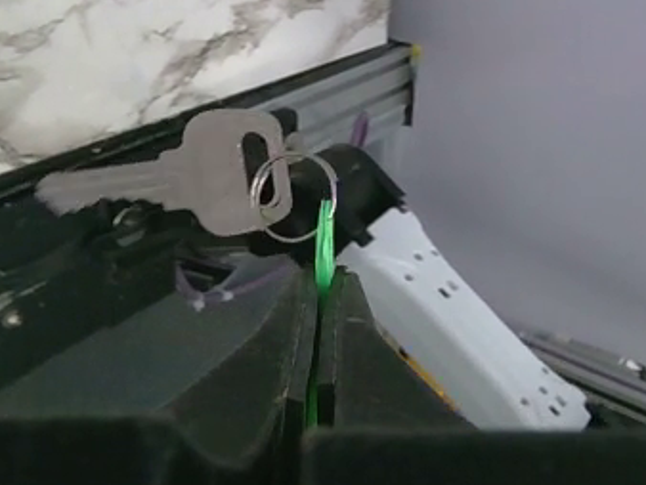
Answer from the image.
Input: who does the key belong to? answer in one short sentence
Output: i can't tell who owns the key from the photo.
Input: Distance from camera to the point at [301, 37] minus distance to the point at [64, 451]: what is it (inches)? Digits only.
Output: 23.4
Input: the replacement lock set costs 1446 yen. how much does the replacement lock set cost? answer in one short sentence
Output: the replacement lock set costs 1446 yen.
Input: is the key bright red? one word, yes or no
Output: no
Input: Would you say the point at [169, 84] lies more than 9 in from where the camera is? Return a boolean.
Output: true
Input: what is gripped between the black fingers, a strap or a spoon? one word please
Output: strap
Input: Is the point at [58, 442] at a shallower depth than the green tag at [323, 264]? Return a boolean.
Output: true
